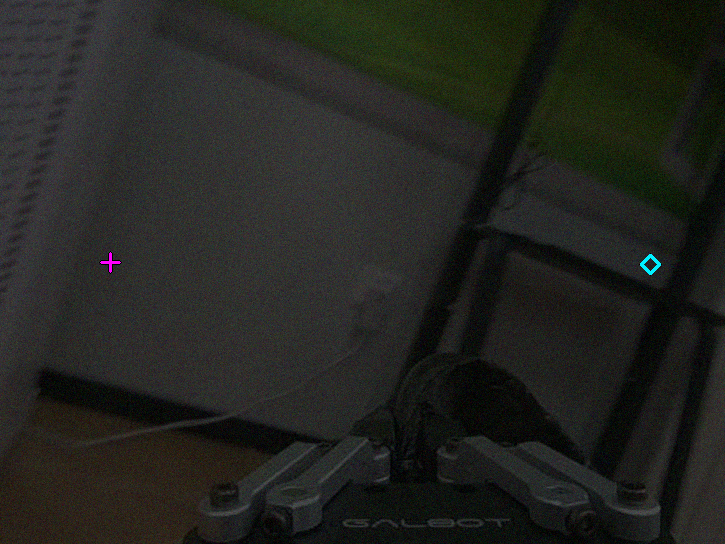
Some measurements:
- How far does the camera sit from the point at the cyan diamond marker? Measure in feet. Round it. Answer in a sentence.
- The range from the camera to the point at the cyan diamond marker is 5 ft.
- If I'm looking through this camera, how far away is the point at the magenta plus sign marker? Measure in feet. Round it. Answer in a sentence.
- The z-distance from the camera to the point at the magenta plus sign marker is 4 ft.
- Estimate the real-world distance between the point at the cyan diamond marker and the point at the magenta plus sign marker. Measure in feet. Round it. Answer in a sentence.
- As the crow flies, the point at the cyan diamond marker to the point at the magenta plus sign marker is 4 ft.
